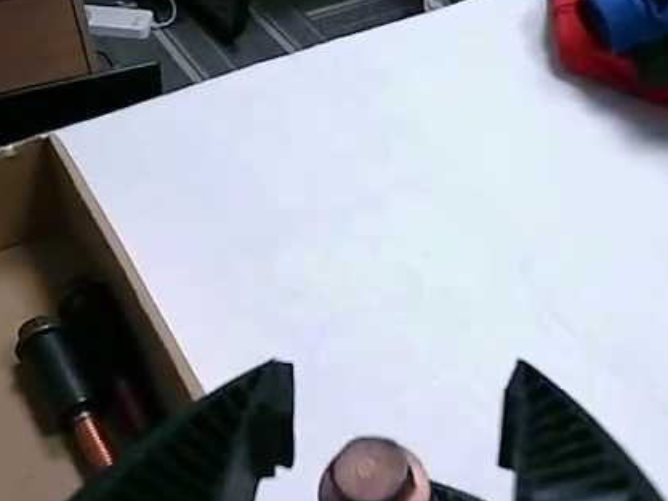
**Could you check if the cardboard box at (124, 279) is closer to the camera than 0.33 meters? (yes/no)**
yes

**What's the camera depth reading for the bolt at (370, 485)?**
About 0.131 meters.

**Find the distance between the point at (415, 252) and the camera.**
Roughly 0.332 meters.

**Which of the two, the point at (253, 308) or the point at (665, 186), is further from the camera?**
That would be the point at (665, 186).

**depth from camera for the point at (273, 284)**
The depth is 0.317 meters.

